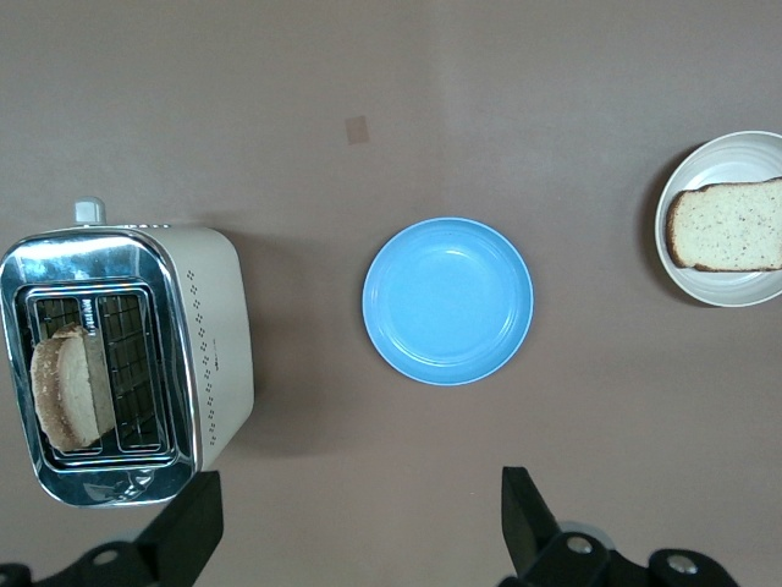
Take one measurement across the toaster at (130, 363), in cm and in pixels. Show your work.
Real size ≈ 25.1 cm
Edges: (112, 227), (150, 503)
Size in the image = √((150 − 112)² + (503 − 227)²) = 279 px
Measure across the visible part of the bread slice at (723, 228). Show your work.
Real size ≈ 10.0 cm
Edges: (723, 184), (723, 270)
Size in the image = 270 − 184 = 86 px
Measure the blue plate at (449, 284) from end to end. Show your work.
Real size ≈ 19.9 cm
Edges: (363, 301), (532, 301)
Size in the image = 532 − 363 = 169 px
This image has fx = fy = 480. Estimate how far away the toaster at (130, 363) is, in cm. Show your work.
Distance from the camera = focal length × real size / size in the image = 480 × 25.1 / 279 = 43.2 cm
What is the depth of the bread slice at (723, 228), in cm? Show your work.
Distance from the camera = focal length × real size / size in the image = 480 × 10.0 / 86 = 55.8 cm
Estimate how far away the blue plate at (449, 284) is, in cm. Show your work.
Distance from the camera = focal length × real size / size in the image = 480 × 19.9 / 169 = 56.5 cm
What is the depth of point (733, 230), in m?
0.543
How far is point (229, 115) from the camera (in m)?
0.546
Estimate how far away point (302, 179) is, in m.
0.556
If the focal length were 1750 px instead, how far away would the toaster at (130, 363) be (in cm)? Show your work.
Distance from the camera = focal length × real size / size in the image = 1750 × 25.1 / 279 = 157.4 cm
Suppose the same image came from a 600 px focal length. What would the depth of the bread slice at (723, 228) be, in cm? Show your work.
Distance from the camera = focal length × real size / size in the image = 600 × 10.0 / 86 = 69.8 cm
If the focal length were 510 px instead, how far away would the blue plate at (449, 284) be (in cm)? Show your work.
Distance from the camera = focal length × real size / size in the image = 510 × 19.9 / 169 = 60.1 cm
